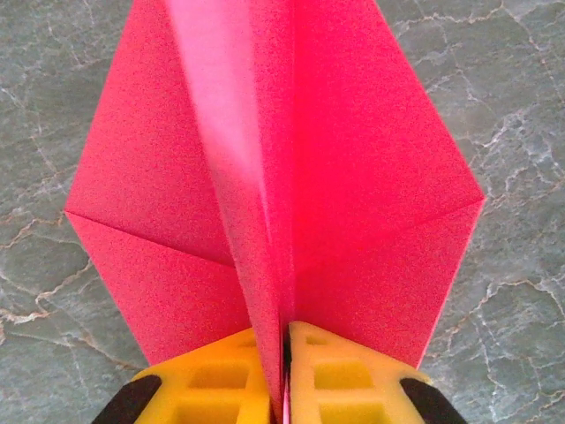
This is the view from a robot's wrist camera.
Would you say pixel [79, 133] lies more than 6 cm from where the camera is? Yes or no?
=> yes
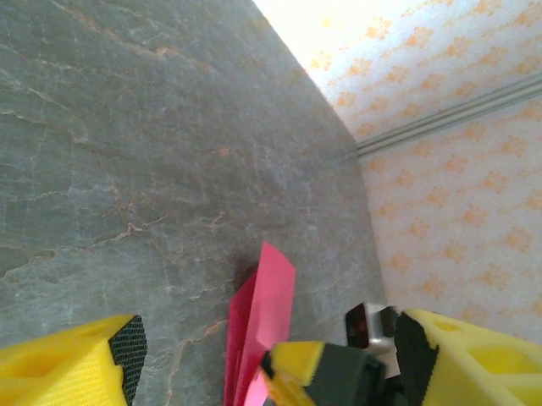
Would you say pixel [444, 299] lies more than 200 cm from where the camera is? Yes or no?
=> no
